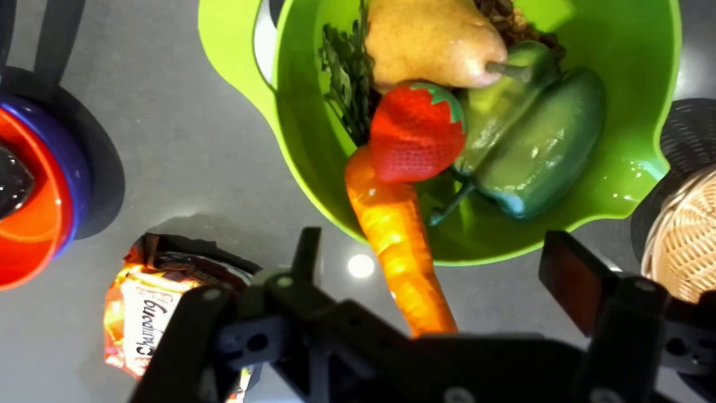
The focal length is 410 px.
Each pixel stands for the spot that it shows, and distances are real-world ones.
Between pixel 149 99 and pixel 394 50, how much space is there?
19.6 cm

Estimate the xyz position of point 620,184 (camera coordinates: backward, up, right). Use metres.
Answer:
(-0.221, 0.009, 0.140)

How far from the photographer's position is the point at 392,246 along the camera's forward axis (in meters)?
0.200

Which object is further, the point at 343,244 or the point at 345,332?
the point at 343,244

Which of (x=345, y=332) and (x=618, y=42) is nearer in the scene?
(x=345, y=332)

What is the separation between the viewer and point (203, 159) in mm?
312

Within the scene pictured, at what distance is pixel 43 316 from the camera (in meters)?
0.393

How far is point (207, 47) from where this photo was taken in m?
0.201

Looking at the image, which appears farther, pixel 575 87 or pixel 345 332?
pixel 575 87

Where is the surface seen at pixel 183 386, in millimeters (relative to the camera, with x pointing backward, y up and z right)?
(-78, -35, -33)

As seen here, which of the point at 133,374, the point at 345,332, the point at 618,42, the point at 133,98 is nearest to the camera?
the point at 345,332

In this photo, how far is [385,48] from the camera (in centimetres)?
19.7

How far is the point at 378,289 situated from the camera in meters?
0.354

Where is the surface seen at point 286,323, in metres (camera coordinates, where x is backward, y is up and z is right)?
(-0.105, -0.031, -0.019)

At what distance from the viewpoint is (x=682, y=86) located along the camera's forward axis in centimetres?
27.0

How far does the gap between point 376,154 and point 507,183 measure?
0.067m

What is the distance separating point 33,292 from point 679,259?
55.2cm

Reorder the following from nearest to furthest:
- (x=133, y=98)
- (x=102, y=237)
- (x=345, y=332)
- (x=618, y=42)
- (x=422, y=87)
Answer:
(x=345, y=332) < (x=422, y=87) < (x=618, y=42) < (x=133, y=98) < (x=102, y=237)

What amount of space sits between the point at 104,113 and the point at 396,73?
231mm

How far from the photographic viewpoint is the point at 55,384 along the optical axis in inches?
17.14

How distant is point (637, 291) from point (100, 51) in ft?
1.090

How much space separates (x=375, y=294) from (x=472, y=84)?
0.742 ft

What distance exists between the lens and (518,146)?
194 mm
